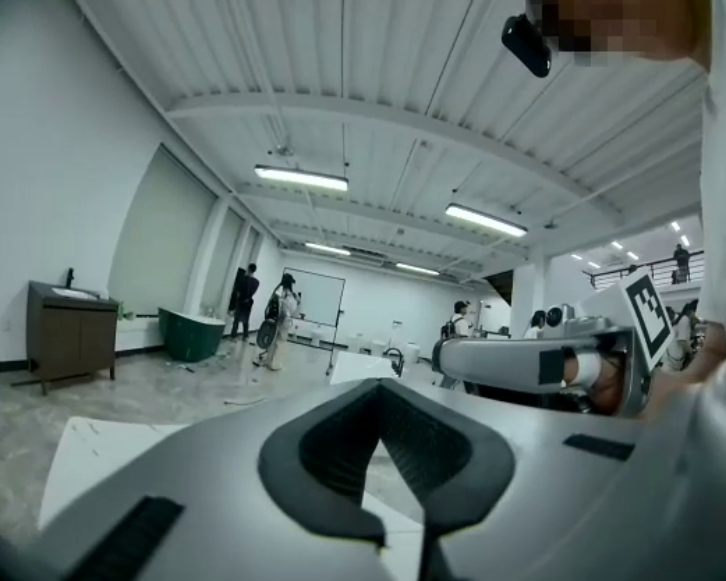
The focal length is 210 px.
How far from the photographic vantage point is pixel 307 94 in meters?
1.451

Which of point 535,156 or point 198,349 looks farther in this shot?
point 198,349

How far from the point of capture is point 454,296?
489.9 cm

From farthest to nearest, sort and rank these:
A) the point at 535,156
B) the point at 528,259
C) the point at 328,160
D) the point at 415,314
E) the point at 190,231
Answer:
the point at 415,314, the point at 528,259, the point at 190,231, the point at 328,160, the point at 535,156

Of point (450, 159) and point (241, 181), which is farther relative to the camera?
point (241, 181)

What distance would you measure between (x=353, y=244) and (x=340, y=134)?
2780mm

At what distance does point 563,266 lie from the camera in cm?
296.0

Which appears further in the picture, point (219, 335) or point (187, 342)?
point (219, 335)

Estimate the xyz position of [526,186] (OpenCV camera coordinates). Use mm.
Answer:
(1954, -1246, 1941)

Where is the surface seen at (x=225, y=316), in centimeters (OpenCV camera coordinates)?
(-305.2, 61.1, 424.5)

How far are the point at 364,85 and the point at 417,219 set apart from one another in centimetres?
244.2

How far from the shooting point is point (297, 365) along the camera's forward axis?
12.588 feet

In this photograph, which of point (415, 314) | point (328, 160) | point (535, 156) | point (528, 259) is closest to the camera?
point (535, 156)

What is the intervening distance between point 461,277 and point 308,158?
13.893ft

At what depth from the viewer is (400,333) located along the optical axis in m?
4.832

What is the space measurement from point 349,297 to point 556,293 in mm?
4257

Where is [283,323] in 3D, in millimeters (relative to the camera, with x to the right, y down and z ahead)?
(-1301, 554, 3353)

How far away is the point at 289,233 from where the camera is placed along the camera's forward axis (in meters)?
4.621

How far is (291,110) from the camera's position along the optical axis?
1473 mm

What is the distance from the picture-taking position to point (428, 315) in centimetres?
485.9

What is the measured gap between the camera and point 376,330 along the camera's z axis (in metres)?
4.819

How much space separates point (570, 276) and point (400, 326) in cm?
368.0

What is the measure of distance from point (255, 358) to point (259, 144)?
3475mm
